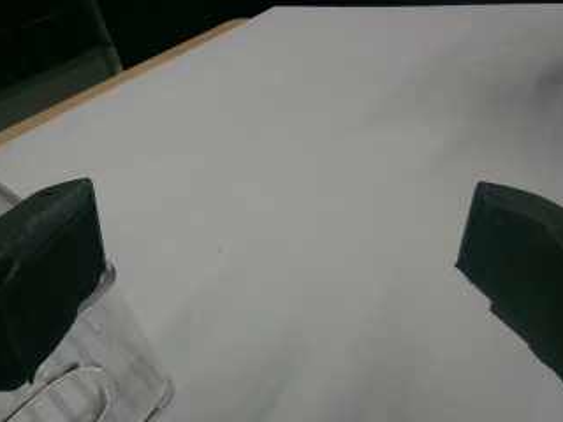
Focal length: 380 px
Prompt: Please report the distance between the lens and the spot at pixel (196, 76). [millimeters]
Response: 448 millimeters

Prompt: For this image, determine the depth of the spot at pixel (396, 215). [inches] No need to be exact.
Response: 9 inches

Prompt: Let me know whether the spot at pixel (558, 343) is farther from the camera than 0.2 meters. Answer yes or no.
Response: no

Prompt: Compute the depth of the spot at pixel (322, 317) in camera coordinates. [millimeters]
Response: 179 millimeters

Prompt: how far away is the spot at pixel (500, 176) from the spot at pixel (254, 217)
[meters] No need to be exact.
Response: 0.15 meters

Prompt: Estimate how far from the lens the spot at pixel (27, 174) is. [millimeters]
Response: 314 millimeters

